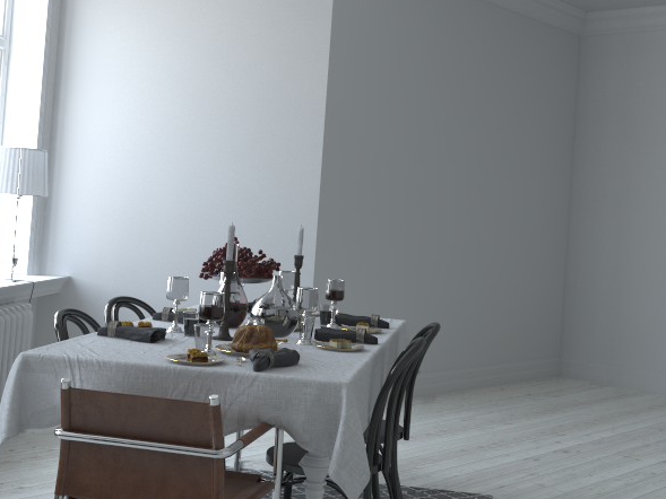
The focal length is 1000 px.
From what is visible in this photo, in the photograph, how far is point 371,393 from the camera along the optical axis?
360cm

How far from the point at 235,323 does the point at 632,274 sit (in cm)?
554

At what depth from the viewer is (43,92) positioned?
20.5 ft

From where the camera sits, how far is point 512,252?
8.56m

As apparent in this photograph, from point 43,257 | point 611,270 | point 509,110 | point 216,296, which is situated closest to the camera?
point 216,296

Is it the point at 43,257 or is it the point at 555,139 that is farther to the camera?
the point at 555,139

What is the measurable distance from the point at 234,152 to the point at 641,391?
4339mm

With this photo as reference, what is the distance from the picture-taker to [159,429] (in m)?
2.78

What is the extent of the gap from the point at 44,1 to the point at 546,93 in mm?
4515

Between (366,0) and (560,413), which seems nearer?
(366,0)

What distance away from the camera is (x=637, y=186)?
8792 millimetres

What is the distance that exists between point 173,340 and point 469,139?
4.74 meters

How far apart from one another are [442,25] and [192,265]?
2728mm

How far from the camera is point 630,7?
8.67 metres

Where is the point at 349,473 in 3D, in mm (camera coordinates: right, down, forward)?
(50, 651, 2964)

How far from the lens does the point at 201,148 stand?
6575 millimetres

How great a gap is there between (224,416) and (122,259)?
362 cm

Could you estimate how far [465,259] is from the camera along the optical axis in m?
8.04

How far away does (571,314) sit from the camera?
9.21 metres

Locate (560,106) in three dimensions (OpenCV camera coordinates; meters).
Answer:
(2.06, -1.30, 9.00)

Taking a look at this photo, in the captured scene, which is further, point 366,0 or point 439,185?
point 439,185

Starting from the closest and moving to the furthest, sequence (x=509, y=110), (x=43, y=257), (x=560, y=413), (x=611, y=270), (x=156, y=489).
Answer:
(x=156, y=489) < (x=43, y=257) < (x=560, y=413) < (x=509, y=110) < (x=611, y=270)

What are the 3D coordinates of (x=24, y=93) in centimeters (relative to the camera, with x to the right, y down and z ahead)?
(-192, -98, 624)
